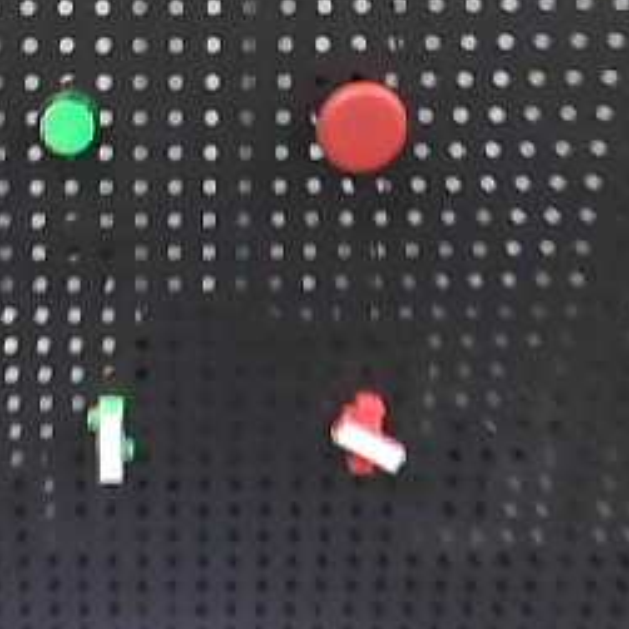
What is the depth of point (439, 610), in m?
0.683
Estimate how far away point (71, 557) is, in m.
0.672
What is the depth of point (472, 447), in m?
0.637
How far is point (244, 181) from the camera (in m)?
0.574
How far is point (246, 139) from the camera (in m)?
0.567
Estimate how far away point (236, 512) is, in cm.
65.5
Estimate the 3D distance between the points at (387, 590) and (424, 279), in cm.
18.0
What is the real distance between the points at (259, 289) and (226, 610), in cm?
18.8
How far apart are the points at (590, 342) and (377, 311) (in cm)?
10.9
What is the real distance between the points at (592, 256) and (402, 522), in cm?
16.5
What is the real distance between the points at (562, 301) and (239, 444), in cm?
17.3
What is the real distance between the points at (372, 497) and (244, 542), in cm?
7.1
